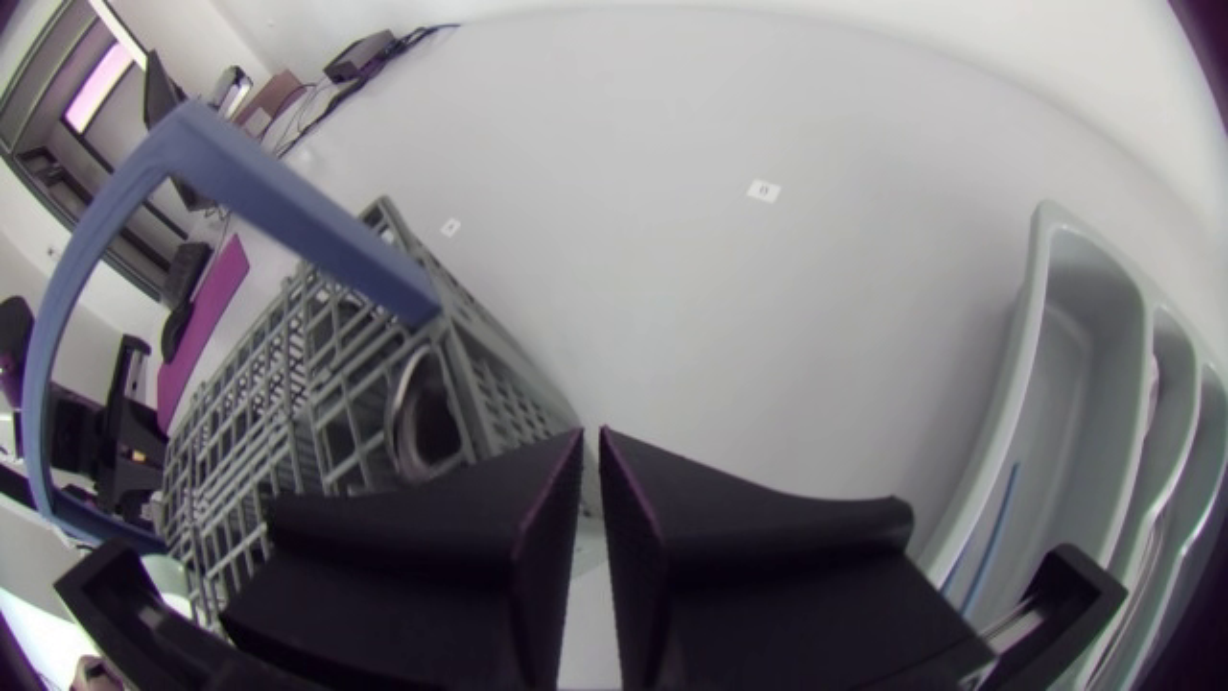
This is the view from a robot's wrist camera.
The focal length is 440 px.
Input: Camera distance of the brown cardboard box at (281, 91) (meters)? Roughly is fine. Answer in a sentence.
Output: In camera coordinates, the brown cardboard box at (281, 91) has a depth of 1.46 m.
